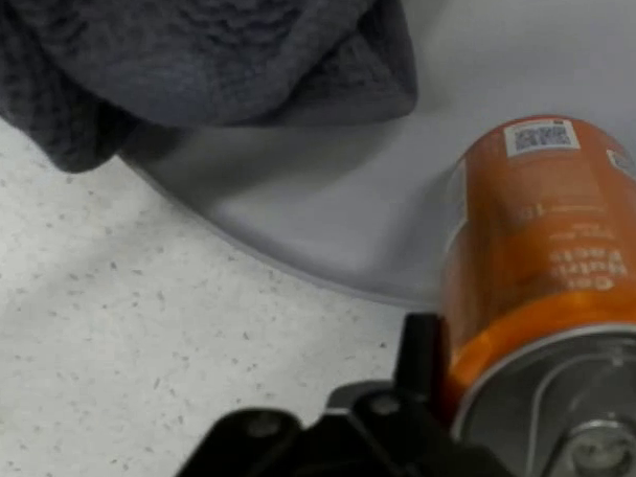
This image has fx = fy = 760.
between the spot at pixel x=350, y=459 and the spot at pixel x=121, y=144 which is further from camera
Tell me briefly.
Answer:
My answer is the spot at pixel x=121, y=144.
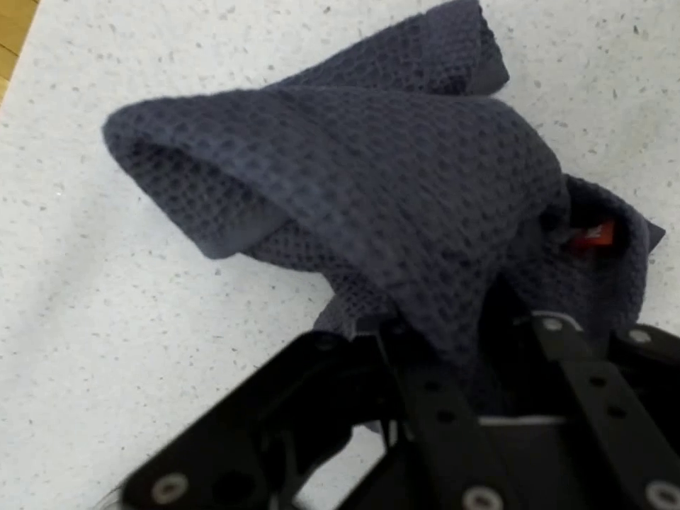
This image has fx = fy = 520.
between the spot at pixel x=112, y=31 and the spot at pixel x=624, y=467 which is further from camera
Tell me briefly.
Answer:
My answer is the spot at pixel x=112, y=31.
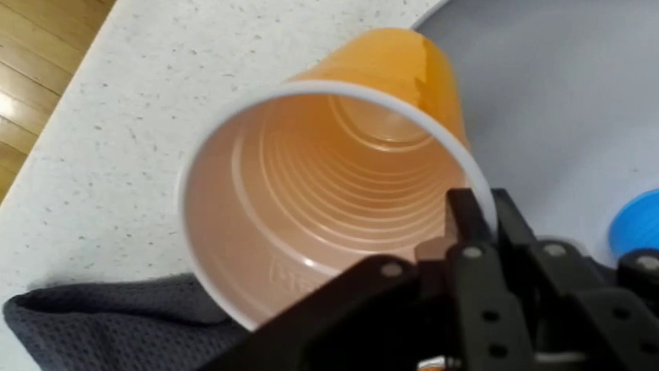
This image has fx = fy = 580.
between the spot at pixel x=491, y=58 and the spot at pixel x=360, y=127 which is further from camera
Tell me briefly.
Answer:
My answer is the spot at pixel x=491, y=58.
